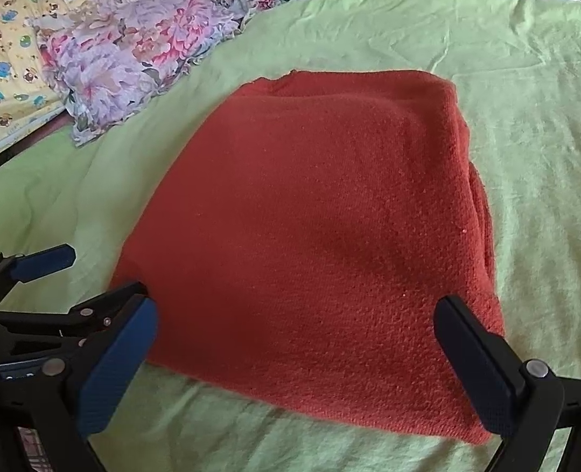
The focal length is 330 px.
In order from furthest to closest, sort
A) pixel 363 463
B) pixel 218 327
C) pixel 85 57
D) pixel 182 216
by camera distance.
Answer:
1. pixel 85 57
2. pixel 182 216
3. pixel 218 327
4. pixel 363 463

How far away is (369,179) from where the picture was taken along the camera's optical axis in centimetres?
16.9

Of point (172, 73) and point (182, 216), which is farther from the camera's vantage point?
point (172, 73)

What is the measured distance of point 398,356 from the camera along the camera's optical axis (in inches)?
4.98

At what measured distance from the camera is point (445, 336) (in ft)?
0.327

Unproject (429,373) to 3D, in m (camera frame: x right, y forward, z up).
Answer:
(0.055, 0.119, -0.056)

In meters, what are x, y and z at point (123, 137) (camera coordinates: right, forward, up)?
(-0.241, 0.422, 0.136)

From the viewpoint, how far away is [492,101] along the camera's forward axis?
0.252 metres

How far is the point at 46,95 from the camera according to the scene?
0.417 m

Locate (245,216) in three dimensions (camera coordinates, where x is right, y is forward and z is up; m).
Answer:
(-0.025, 0.187, 0.011)

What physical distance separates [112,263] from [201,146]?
116 millimetres

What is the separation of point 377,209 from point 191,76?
1.483 feet

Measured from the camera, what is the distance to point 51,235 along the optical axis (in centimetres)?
29.5

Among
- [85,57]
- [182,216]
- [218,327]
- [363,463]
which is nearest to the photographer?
[363,463]

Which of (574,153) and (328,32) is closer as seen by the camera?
(574,153)

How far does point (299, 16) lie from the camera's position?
47.7 centimetres

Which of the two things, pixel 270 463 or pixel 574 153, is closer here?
pixel 270 463

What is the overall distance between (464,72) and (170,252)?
0.330 meters

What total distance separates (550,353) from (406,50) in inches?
14.36

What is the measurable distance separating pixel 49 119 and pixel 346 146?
54.6 centimetres

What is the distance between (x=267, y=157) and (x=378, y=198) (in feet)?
0.264

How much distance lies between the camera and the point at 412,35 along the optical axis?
358 mm

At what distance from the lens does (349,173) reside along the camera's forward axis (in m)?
0.176
